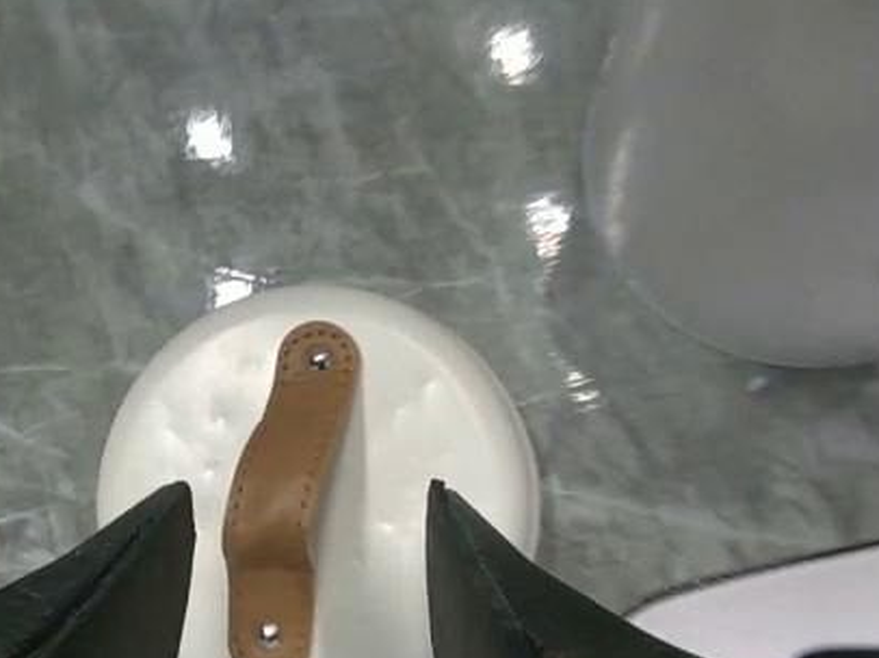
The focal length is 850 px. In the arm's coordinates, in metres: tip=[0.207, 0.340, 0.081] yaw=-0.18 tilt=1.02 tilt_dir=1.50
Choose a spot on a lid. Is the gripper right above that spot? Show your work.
Lid: pixel (460, 449)
Going straight down, the gripper lands at: (349, 507)
Offset right in the image ≈ 0.024 m
Offset up in the image ≈ 0.014 m
Image right, in the arm's axes = (cos(yaw), sin(yaw)) = (cos(-0.18), sin(-0.18)) = (0.984, -0.179)
Image up, in the arm's axes = (-sin(yaw), cos(yaw)) = (0.179, 0.984)
Move = offset right × image right + offset up × image up = 0.024 × (0.984, -0.179) + 0.014 × (0.179, 0.984) = (0.026, 0.009) m
Target = tip + move = (0.207, 0.340) + (0.026, 0.009) = (0.233, 0.349) m
Length of the move = √(0.026² + 0.009²) = 0.028 m
Lined up (within 0.02 m)? 0.028 ≥ 0.02, so no
